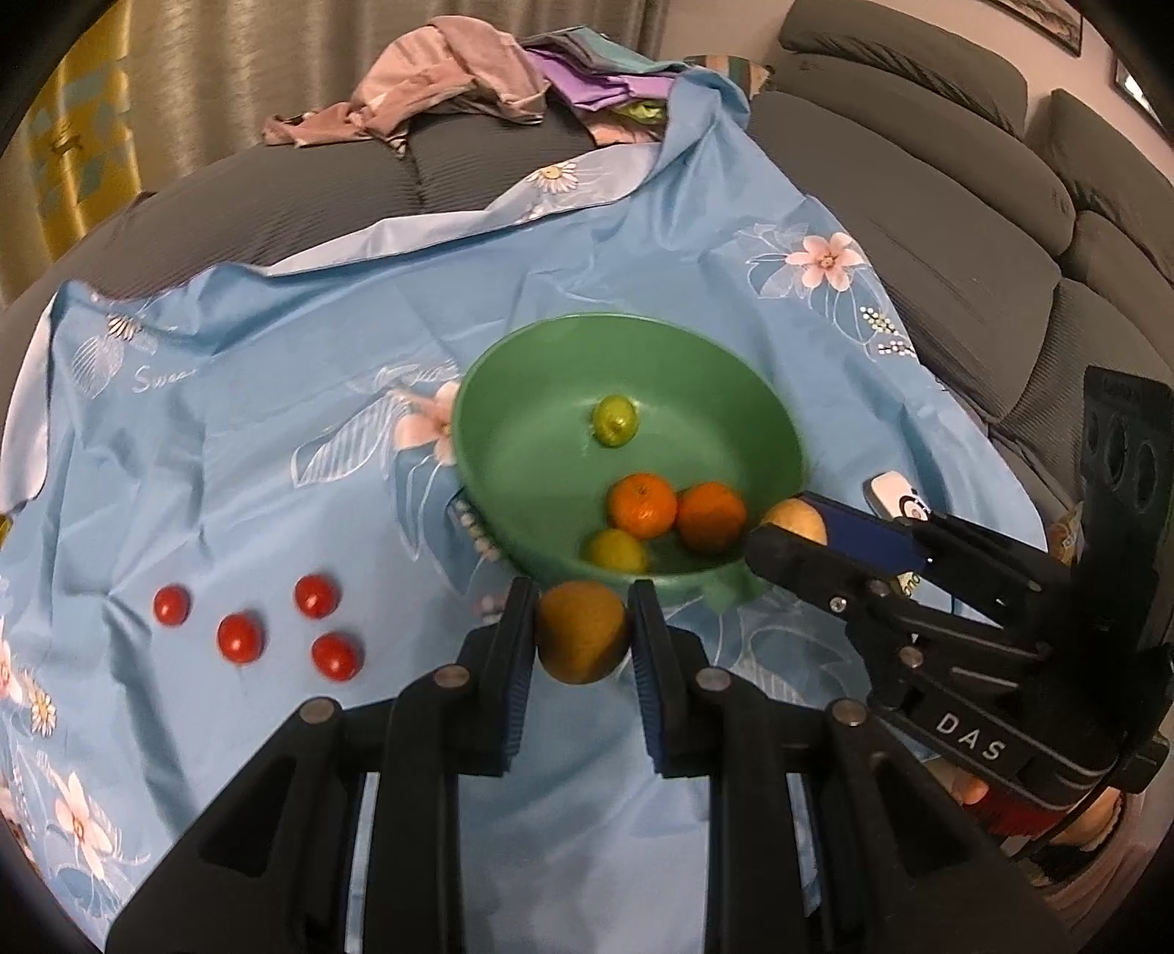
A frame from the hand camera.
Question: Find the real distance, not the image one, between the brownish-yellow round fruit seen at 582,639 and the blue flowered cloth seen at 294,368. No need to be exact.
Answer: 40cm

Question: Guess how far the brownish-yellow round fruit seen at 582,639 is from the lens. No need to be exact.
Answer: 10cm

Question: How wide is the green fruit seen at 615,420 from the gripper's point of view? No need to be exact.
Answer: 3cm

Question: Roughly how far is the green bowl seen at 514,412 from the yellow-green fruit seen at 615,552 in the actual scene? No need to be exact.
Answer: 12cm

